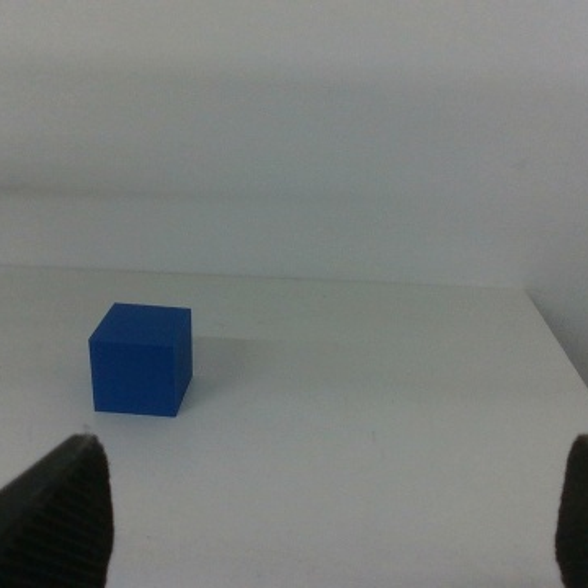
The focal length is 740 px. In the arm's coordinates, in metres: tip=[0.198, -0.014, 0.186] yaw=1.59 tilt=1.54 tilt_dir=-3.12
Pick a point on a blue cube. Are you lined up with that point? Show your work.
Blue cube: at (141, 360)
Spot straight below the gripper: below the picture
Error right in the picture ≈ -0.094 m
Error up in the picture ≈ 0.291 m
Picture right, in the arm's axes = (cos(yaw), sin(yaw)) = (cos(1.59), sin(1.59)) = (-0.019, 1.000)
Picture up, in the arm's axes = (-sin(yaw), cos(yaw)) = (-1.000, -0.019)
Move = error right * picture right + error up * picture up = -0.094 * (-0.019, 1.000) + 0.291 * (-1.000, -0.019) = (-0.289, -0.100) m
Target = tip + move = (0.198, -0.014) + (-0.289, -0.100) = (-0.091, -0.114) m
Length of the move = sqrt((-0.289)^2 + (-0.100)^2) = 0.306 m
Lined up (within 0.02 m)? 0.306 >= 0.02, so no
